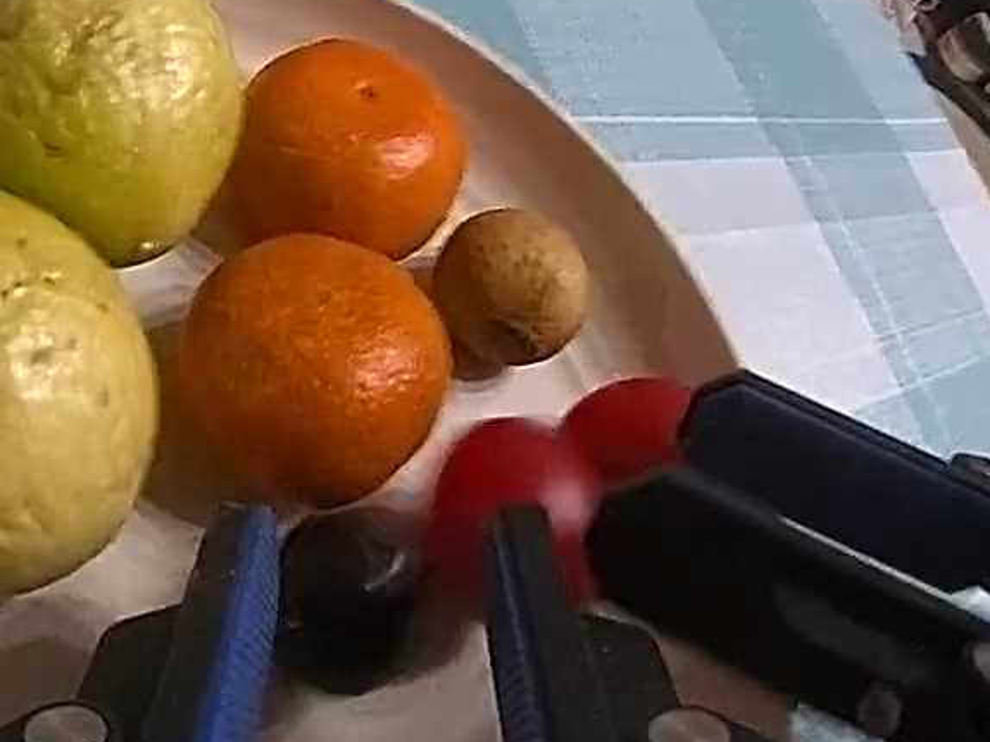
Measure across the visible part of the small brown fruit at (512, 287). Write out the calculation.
True span: about 2.7 cm
Opposite edges: (474, 215), (549, 356)
Span in the image = sqrt((549 - 474)^2 + (356 - 215)^2) = 160 px
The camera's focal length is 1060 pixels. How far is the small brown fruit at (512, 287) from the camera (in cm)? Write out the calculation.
Distance from the camera = focal length * true span / span in the image = 1060 * 2.7 / 160 = 17.9 cm
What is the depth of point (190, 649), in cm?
9.2
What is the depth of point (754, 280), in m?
0.251
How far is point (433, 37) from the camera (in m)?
0.197
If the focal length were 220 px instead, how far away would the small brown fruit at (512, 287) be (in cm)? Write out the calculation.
Distance from the camera = focal length * true span / span in the image = 220 * 2.7 / 160 = 3.7 cm
